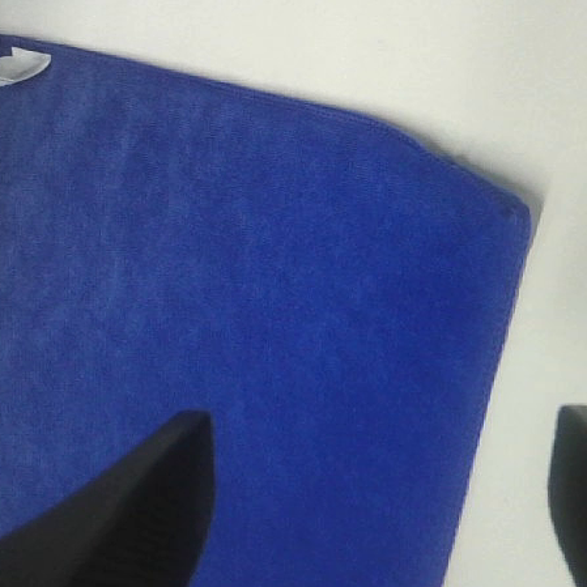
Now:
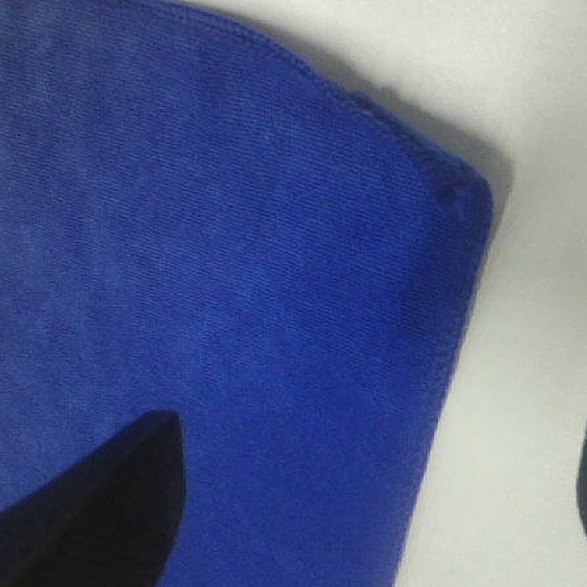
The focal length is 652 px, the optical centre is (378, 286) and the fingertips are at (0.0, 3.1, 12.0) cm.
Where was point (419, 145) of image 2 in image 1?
[487, 184]
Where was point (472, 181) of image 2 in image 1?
[520, 205]
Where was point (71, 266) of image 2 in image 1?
[225, 284]
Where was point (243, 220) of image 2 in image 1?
[359, 244]
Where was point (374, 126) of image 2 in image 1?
[454, 176]
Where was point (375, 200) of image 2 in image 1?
[452, 225]
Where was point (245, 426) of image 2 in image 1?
[350, 398]
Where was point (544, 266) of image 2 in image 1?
[566, 263]
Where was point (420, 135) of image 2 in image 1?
[486, 179]
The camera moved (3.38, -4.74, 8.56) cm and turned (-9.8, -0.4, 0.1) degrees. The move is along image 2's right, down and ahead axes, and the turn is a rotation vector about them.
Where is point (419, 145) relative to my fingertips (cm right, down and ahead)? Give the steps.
Match in image 1: (487, 184)
Lens distortion: small
Corrected for the turn = (487, 184) rotated by (9.8, 0.4, -0.1) degrees = (496, 65)
Shift in y = 65 - 145 = -80 px
Pixels from centre = 65 - 286 = -221 px
Depth = (focal length * move down - pixels from centre * move ahead) / shift = (652 * (-4.74) - (-221) * 8.56) / (-80) = (-3090.48 - (-1891.76)) / (-80) = -1198.72 / (-80) = 15.0 cm
Right of the camera = (x - centre x) * depth / focal length = (419 - 378) * 15.0 / 652 = 0.9 cm
Down from the camera = (y - centre y) * depth / focal length = (145 - 286) * 15.0 / 652 = -3.2 cm
From the fingertips = (right, down, depth) - fingertips = (0.9, -3.2, 15.0) - (0.0, 3.1, 12.0) = (0.9, -6.3, 3.0) cm
Between the fingers? no
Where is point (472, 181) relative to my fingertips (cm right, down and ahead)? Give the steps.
Match in image 1: (520, 205)
Lens distortion: small
Corrected for the turn = (520, 205) rotated by (9.8, 0.4, -0.1) degrees = (530, 88)
Shift in y = 88 - 181 = -93 px
Pixels from centre = 88 - 286 = -198 px
Depth = (focal length * move down - pixels from centre * move ahead) / shift = (652 * (-4.74) - (-198) * 8.56) / (-93) = (-3090.48 - (-1694.88)) / (-93) = -1395.6 / (-93) = 15.0 cm
Right of the camera = (x - centre x) * depth / focal length = (472 - 378) * 15.0 / 652 = 2.2 cm
Down from the camera = (y - centre y) * depth / focal length = (181 - 286) * 15.0 / 652 = -2.4 cm
From the fingertips = (right, down, depth) - fingertips = (2.2, -2.4, 15.0) - (0.0, 3.1, 12.0) = (2.2, -5.5, 3.0) cm
Between the fingers? no
